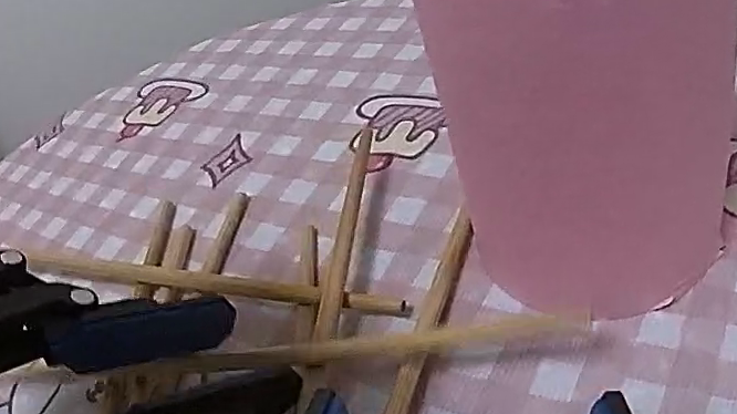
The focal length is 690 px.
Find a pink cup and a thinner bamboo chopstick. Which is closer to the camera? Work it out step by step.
Pink cup: pixel (587, 93), depth ≈ 13.7 cm
Thinner bamboo chopstick: pixel (433, 298), depth ≈ 20.7 cm
Comparison: 13.7 < 20.7
Closer: pink cup
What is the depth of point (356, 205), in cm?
24.2
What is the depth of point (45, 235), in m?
0.275
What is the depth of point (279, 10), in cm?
156.1
